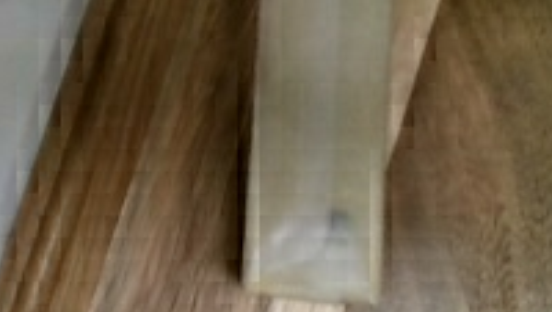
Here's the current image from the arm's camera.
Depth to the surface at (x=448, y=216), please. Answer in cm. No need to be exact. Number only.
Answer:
22
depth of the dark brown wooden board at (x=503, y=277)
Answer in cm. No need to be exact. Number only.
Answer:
22
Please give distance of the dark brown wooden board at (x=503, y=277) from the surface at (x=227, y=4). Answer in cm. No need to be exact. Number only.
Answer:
10
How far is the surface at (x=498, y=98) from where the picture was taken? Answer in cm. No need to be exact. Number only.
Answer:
23
